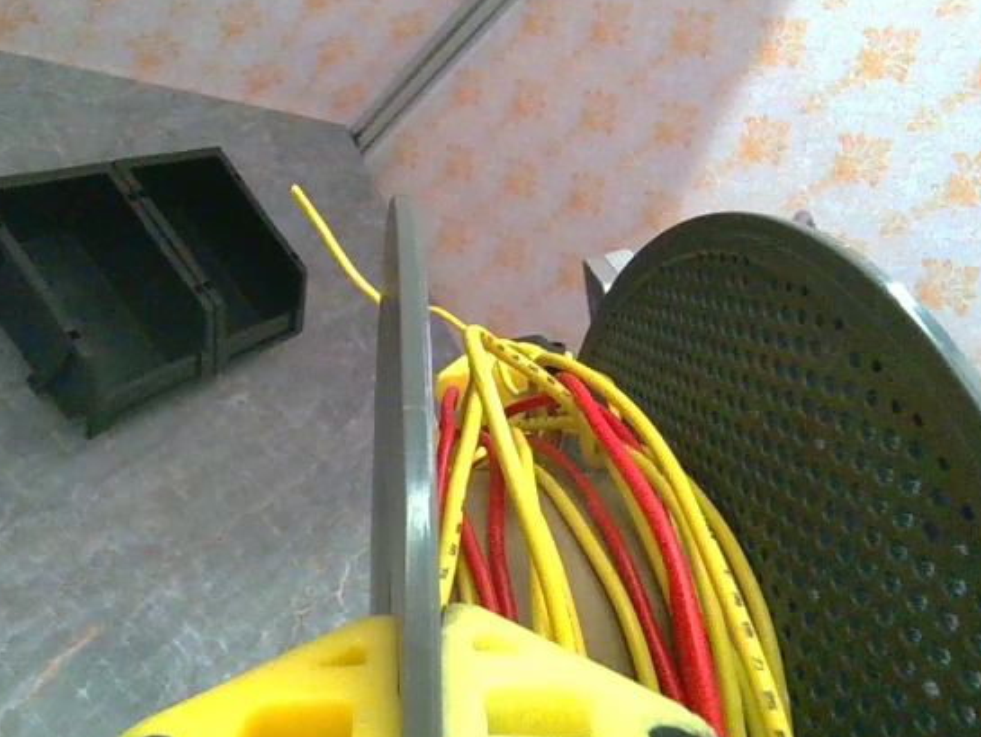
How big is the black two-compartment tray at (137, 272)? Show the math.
Real size ≈ 24.0 cm
Edges: (1, 322), (252, 196)
Apparent size = √((252 − 1)² + (322 − 196)²) = 281 px
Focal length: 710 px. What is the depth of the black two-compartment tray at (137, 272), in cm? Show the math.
Depth = focal length × real size / apparent size = 710 × 24.0 / 281 = 60.6 cm
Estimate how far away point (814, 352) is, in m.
0.114
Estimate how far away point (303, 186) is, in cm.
84.2
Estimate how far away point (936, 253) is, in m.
0.648
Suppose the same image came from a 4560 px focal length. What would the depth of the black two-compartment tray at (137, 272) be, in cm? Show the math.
Depth = focal length × real size / apparent size = 4560 × 24.0 / 281 = 389.5 cm
